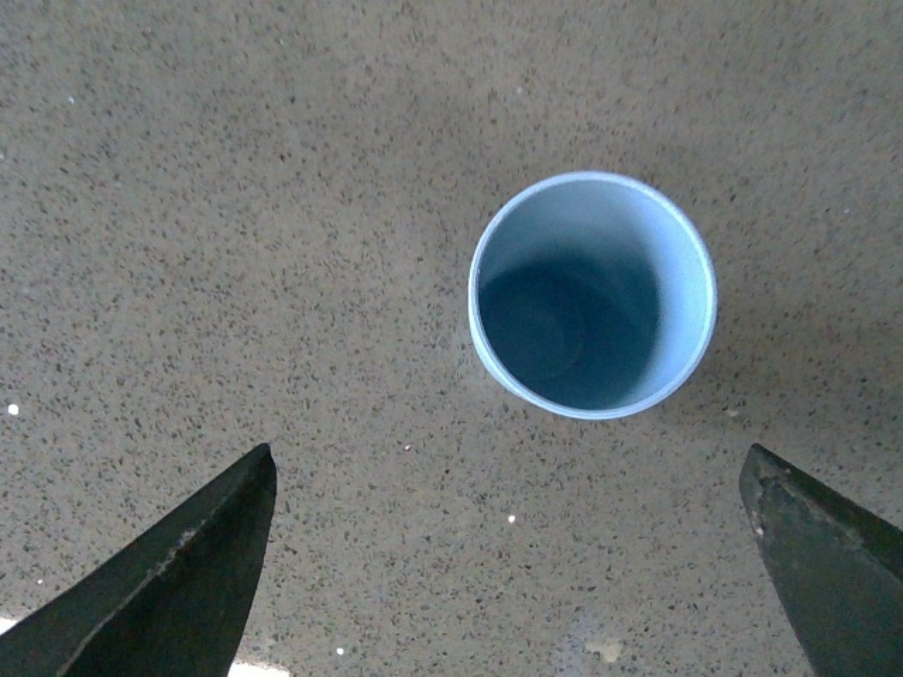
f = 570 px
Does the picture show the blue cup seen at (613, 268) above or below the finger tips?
Above.

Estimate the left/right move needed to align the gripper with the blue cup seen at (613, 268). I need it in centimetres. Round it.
6 cm to the right.

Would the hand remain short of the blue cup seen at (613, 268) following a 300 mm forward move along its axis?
No.

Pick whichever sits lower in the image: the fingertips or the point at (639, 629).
The point at (639, 629).

